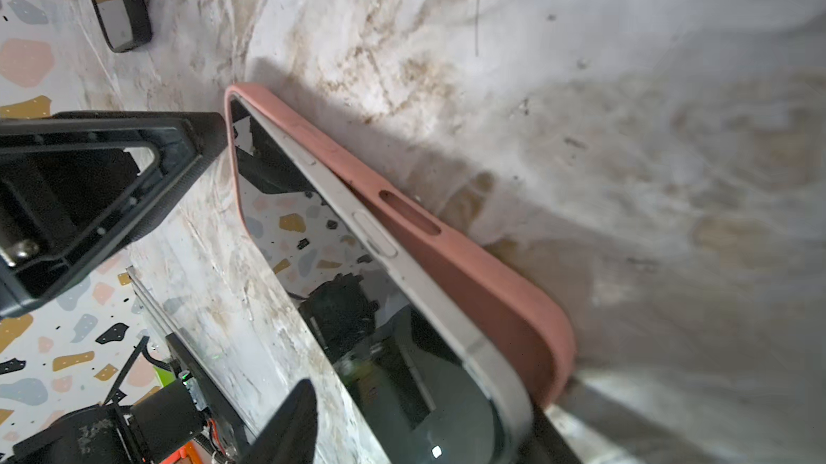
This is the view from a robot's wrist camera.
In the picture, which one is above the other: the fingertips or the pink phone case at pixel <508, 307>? The pink phone case at pixel <508, 307>.
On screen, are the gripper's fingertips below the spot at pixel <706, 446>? No.
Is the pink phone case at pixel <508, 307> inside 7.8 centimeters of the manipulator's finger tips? Yes.
